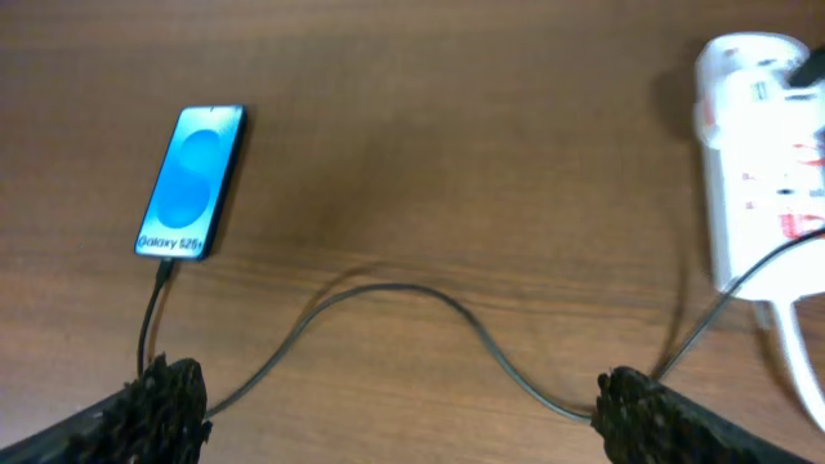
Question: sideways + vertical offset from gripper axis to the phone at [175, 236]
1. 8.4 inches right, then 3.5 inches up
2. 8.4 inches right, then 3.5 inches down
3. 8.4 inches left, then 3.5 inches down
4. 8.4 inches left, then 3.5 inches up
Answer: 3

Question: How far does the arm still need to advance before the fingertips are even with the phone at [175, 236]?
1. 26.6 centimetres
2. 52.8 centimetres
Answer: 1

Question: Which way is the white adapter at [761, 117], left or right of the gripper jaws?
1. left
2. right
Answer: 2

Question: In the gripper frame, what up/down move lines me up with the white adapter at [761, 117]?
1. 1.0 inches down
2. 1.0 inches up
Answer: 2

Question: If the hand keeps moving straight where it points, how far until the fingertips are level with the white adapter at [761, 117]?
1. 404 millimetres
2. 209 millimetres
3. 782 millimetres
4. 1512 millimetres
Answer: 2

